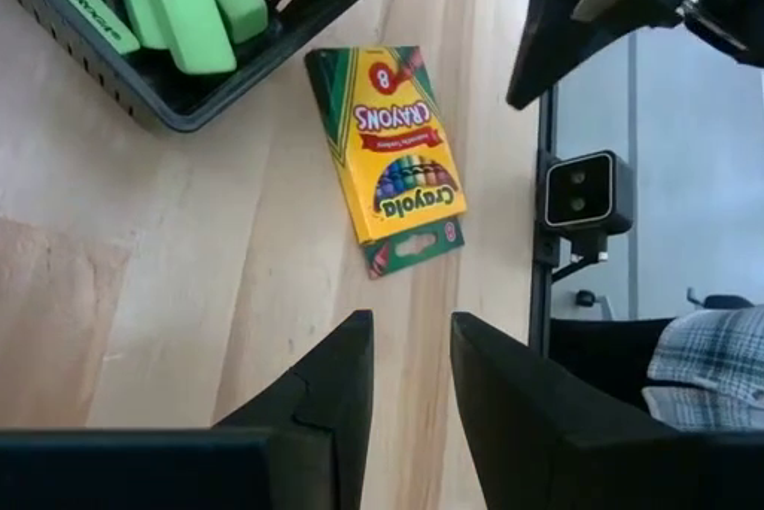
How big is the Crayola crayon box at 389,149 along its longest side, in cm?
11.5 cm
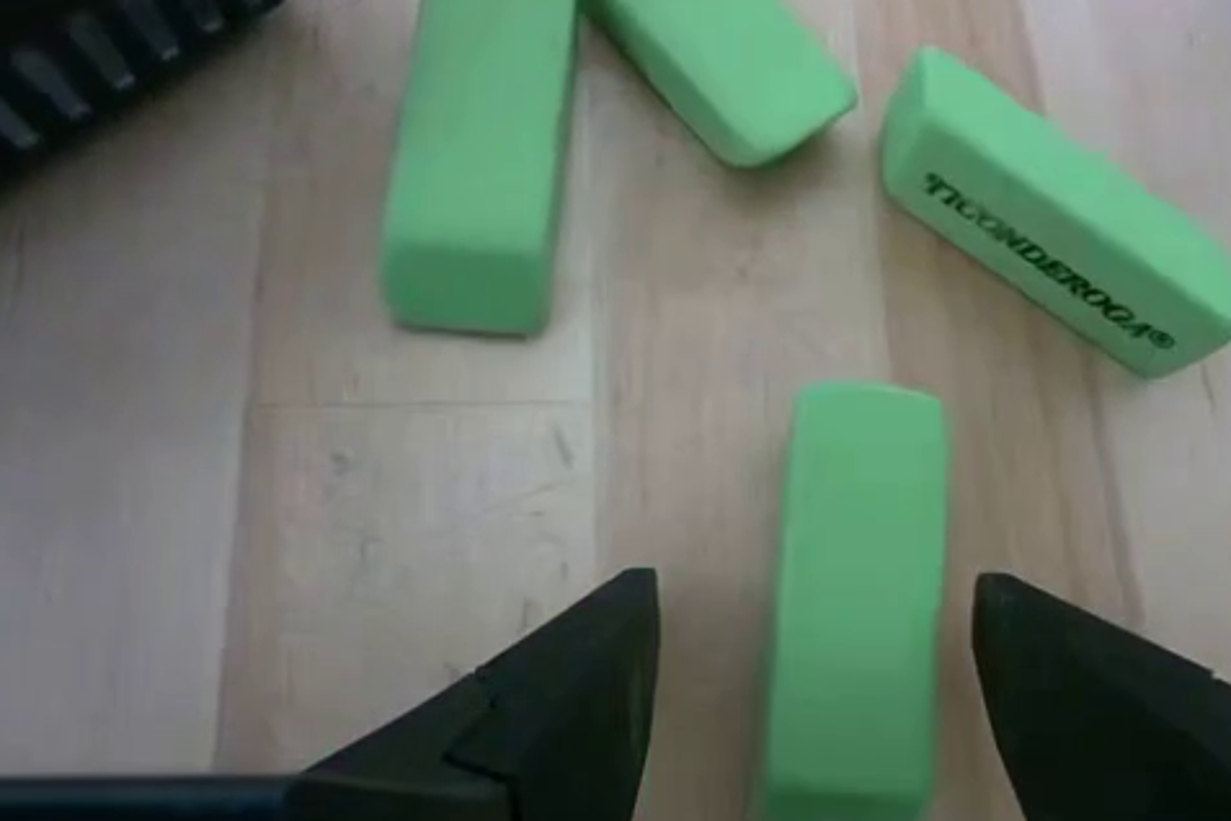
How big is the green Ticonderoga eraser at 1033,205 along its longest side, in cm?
5.8 cm
